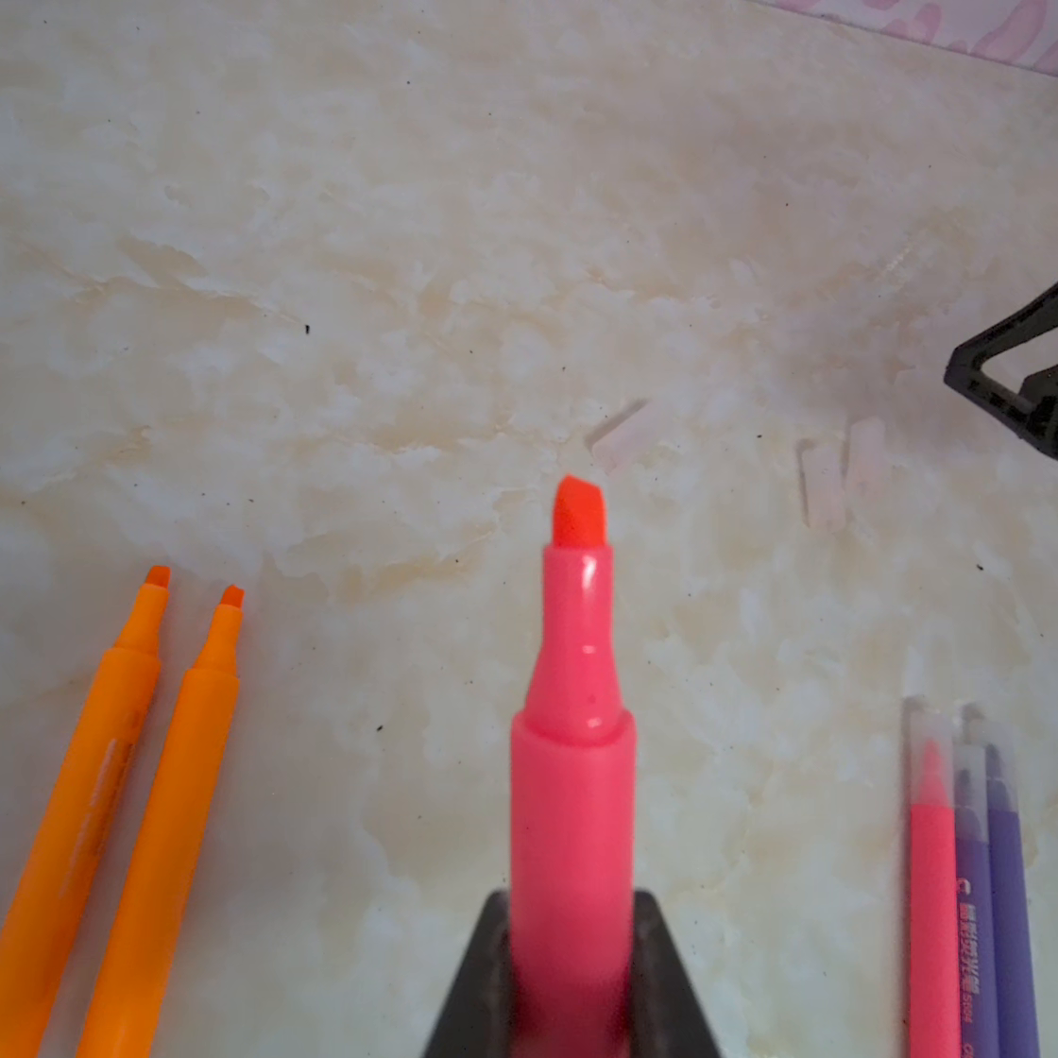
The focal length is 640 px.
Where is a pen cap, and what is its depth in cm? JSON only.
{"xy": [926, 725], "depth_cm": 27.3}
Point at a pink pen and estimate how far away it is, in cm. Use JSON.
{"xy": [573, 725], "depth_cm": 6.9}
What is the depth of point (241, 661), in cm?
19.9
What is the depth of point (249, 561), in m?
0.21
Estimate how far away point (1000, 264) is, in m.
0.42
